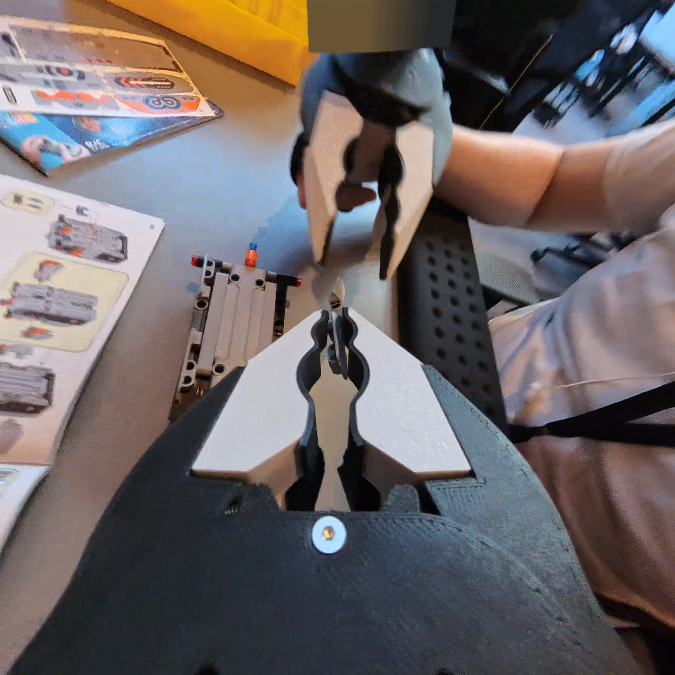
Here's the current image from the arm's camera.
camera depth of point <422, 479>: 0.063 m
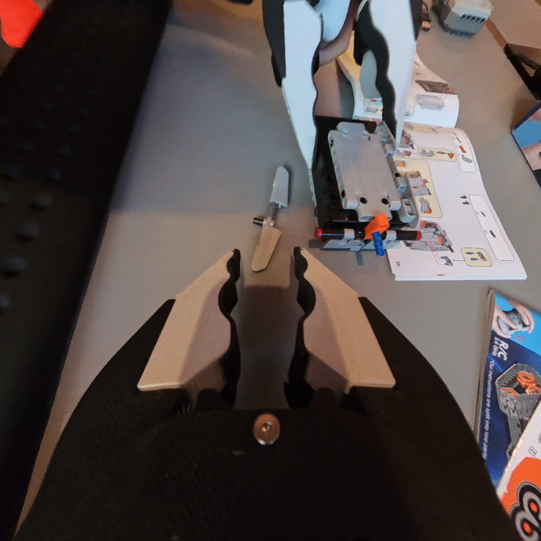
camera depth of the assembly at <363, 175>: 0.162 m
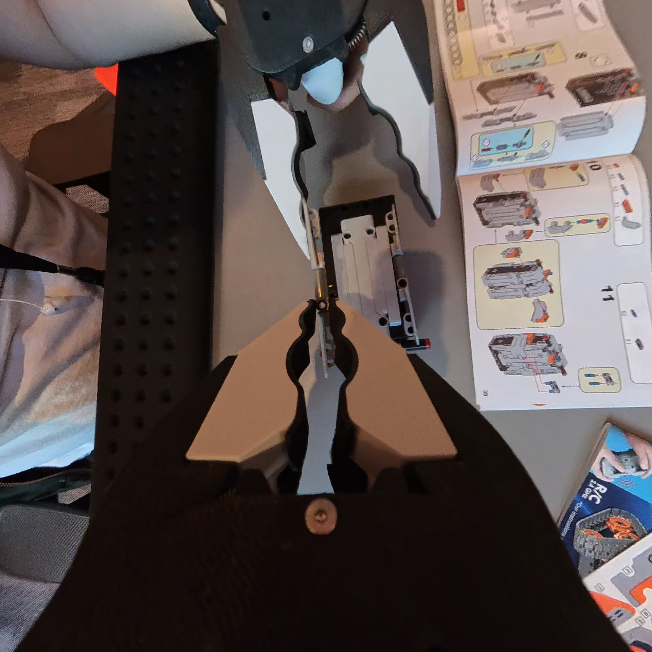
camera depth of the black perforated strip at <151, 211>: 0.244 m
